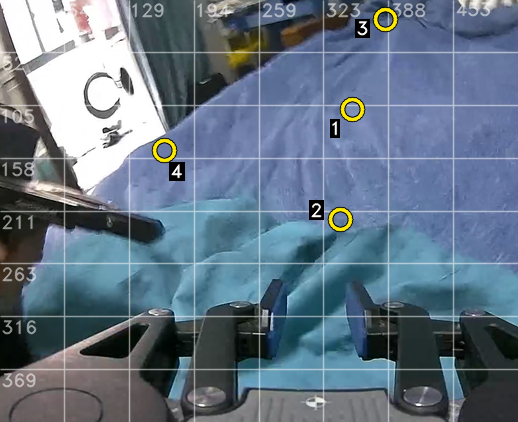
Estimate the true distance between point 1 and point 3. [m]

0.967

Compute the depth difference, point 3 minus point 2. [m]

1.015

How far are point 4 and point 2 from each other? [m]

0.634

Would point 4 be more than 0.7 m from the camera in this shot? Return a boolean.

True

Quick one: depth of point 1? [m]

0.886

